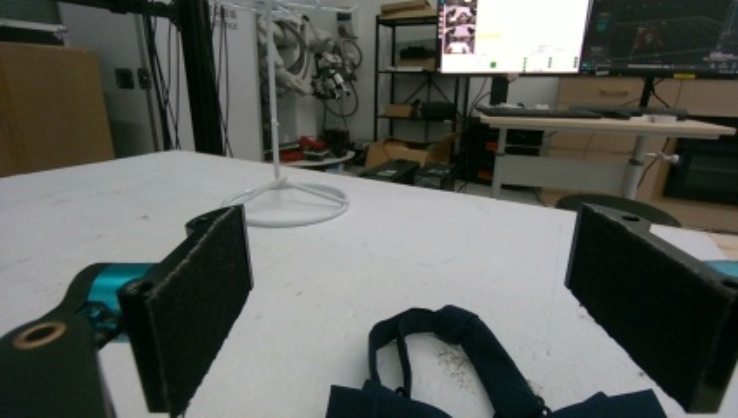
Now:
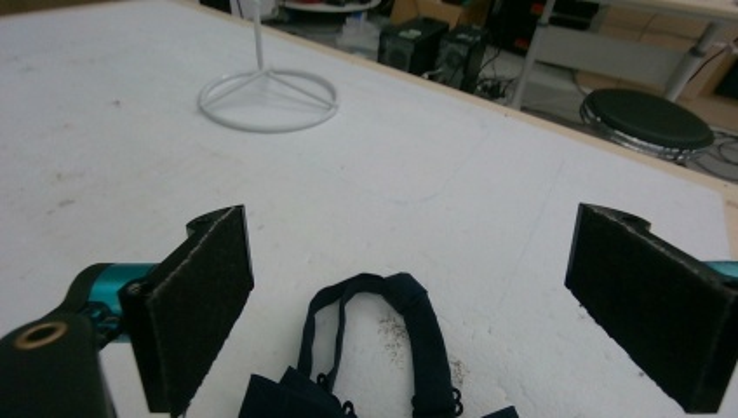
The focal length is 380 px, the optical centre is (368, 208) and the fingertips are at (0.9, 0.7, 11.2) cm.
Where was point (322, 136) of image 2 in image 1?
[340, 225]
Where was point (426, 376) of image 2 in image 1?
[502, 389]
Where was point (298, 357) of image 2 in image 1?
[370, 377]
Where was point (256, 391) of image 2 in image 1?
[339, 397]
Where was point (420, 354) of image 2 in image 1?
[488, 372]
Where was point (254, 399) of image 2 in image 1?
[339, 403]
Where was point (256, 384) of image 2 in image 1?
[338, 392]
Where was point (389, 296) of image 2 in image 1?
[441, 331]
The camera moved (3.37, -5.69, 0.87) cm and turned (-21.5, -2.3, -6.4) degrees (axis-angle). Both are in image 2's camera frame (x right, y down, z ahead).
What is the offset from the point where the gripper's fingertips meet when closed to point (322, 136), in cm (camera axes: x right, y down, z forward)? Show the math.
Match in image 1: (340, 225)
Lens distortion: small
With the camera's turn undone = (340, 225) rotated by (21.5, 2.3, 6.4) degrees = (361, 75)
Parallax in y = 75 − 136 = -61 px
Pixels from centre = 75 − 208 = -133 px
Depth = (focal length × move down − pixels from centre × move ahead) / parallax = (380 × (-5.69) − (-133) × 0.87) / (-61) = (-2162.2 − (-115.71)) / (-61) = -2046.49 / (-61) = 33.5 cm
Right of the camera = (x − centre x) × depth / focal length = (322 − 368) × 33.5 / 380 = -4.1 cm
Down from the camera = (y − centre y) × depth / focal length = (136 − 208) × 33.5 / 380 = -6.3 cm
From the fingertips = (right, down, depth) − fingertips = (-4.1, -6.3, 33.5) − (0.9, 0.7, 11.2) = (-5.0, -7.0, 22.3) cm
Between the fingers? no
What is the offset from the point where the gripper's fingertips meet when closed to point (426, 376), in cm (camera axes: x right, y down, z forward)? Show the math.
Match in image 1: (502, 389)
Lens distortion: small
With the camera's turn undone = (502, 389) rotated by (21.5, 2.3, 6.4) degrees = (493, 249)
Parallax in y = 249 − 376 = -127 px
Pixels from centre = 249 − 208 = 41 px
Depth = (focal length × move down − pixels from centre × move ahead) / parallax = (380 × (-5.69) − 41 × 0.87) / (-127) = (-2162.2 − 35.67) / (-127) = -2197.87 / (-127) = 17.3 cm
Right of the camera = (x − centre x) × depth / focal length = (426 − 368) × 17.3 / 380 = 2.6 cm
Down from the camera = (y − centre y) × depth / focal length = (376 − 208) × 17.3 / 380 = 7.6 cm
From the fingertips = (right, down, depth) − fingertips = (2.6, 7.6, 17.3) − (0.9, 0.7, 11.2) = (1.7, 6.9, 6.1) cm
Between the fingers? no
